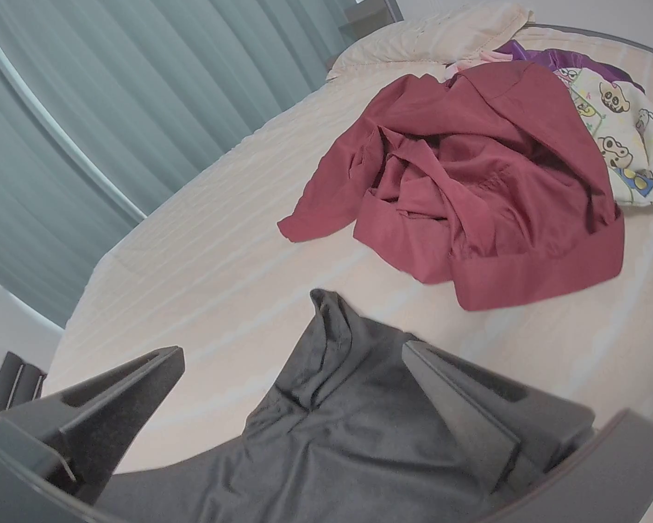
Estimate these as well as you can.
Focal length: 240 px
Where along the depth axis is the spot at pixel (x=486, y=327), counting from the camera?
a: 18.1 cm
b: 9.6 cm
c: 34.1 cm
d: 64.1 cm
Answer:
a
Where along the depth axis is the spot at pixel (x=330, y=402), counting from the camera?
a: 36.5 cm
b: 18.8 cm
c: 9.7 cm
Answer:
b
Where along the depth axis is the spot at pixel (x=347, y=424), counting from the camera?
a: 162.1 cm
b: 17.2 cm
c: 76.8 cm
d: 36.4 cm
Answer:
b
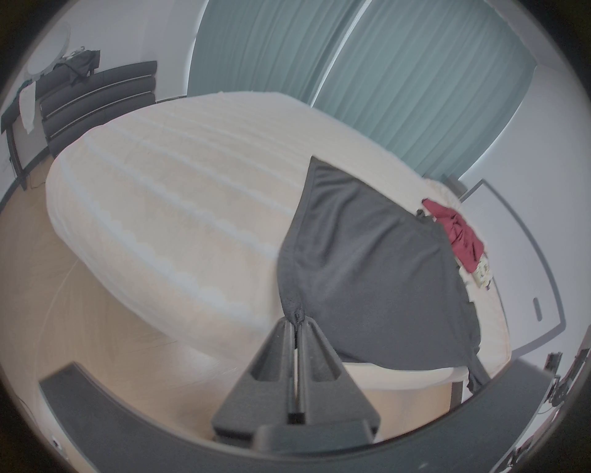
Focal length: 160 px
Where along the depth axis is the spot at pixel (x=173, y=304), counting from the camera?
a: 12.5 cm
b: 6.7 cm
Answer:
a
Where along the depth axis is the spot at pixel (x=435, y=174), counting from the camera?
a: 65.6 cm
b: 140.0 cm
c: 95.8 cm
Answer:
b
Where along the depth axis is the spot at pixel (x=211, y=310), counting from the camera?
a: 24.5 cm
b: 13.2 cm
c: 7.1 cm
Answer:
b
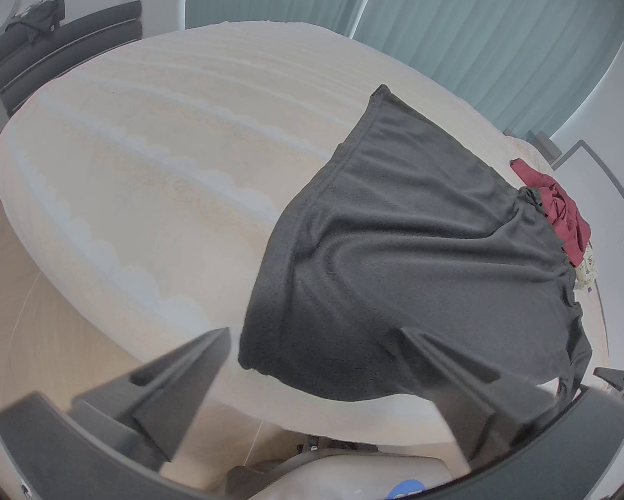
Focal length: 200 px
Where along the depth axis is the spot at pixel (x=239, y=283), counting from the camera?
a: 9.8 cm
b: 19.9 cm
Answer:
a
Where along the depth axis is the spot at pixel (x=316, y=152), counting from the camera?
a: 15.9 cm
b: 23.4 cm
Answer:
a
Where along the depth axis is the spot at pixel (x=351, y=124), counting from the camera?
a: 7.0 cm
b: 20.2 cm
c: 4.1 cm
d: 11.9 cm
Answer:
b
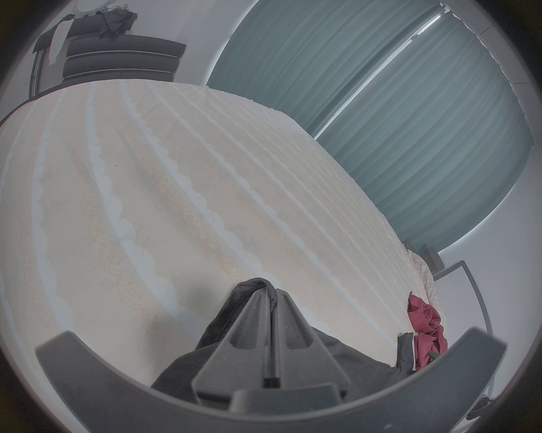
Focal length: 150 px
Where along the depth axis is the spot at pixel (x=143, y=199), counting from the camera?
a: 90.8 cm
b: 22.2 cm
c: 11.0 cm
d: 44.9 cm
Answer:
c
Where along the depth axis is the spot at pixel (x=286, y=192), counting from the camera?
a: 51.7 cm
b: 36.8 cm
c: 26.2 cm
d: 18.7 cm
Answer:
c
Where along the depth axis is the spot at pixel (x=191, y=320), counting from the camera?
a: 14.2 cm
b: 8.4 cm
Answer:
b
